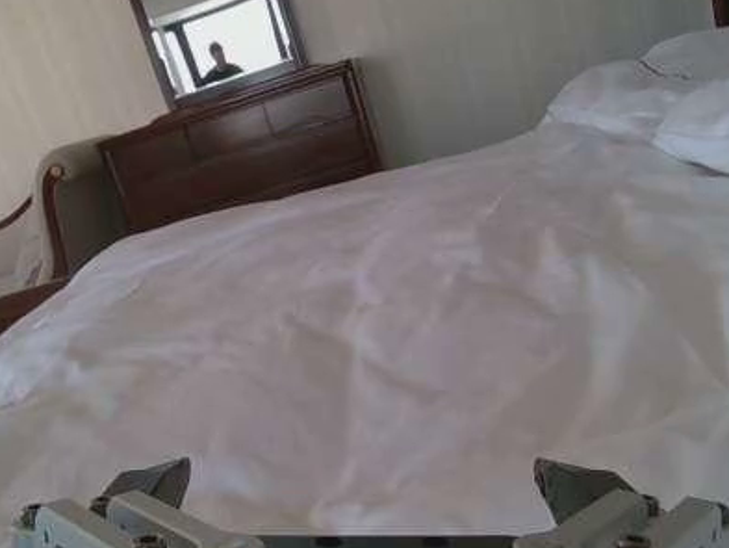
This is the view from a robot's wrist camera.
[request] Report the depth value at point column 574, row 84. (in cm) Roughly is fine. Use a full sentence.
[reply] Point column 574, row 84 appears at a camera distance of 157 centimeters.
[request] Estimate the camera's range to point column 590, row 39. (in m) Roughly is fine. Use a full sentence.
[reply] Relative to the camera, point column 590, row 39 sits at a depth of 3.35 meters.
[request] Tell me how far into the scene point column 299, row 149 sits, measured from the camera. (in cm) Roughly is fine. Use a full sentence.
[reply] Seen from the camera, point column 299, row 149 lies at a depth of 309 centimeters.
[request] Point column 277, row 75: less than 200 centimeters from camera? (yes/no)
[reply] no
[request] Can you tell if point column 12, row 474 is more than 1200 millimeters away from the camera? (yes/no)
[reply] no
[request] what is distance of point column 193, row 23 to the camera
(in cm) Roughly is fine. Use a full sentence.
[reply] The z-distance from the camera to point column 193, row 23 is 338 centimeters.
